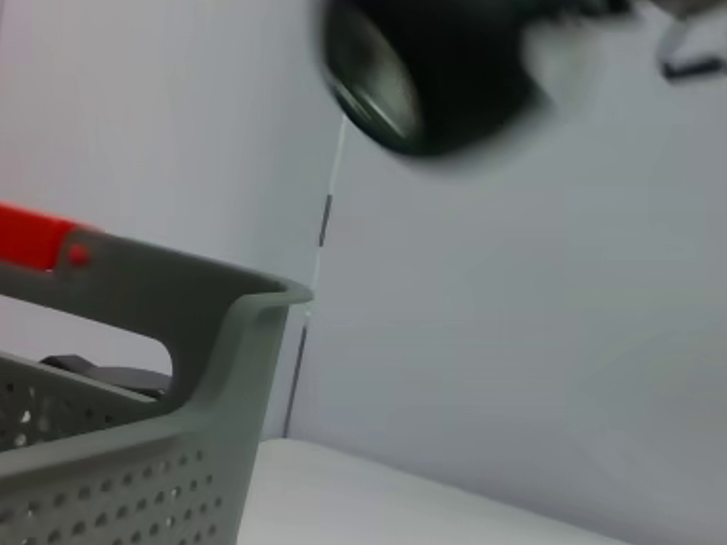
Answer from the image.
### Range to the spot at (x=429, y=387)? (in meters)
0.957 m

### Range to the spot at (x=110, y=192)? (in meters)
0.740 m

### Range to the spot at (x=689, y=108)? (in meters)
0.873 m

